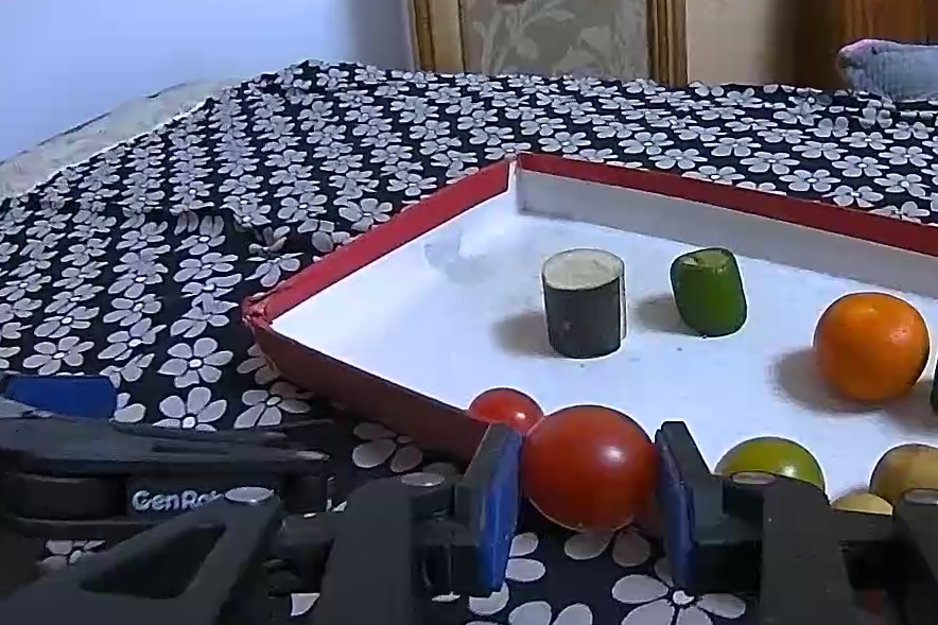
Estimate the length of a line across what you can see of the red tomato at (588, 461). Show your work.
Real size ≈ 2.3 cm
Opposite edges: (588, 405), (588, 531)
Size in pixels = 531 − 405 = 126 px
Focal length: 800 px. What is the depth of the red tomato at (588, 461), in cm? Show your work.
Depth = focal length × real size / size in pixels = 800 × 2.3 / 126 = 14.6 cm
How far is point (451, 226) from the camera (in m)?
0.40
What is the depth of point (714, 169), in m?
0.52
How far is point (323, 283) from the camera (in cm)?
34.3
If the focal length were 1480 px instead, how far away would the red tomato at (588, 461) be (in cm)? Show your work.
Depth = focal length × real size / size in pixels = 1480 × 2.3 / 126 = 27.0 cm
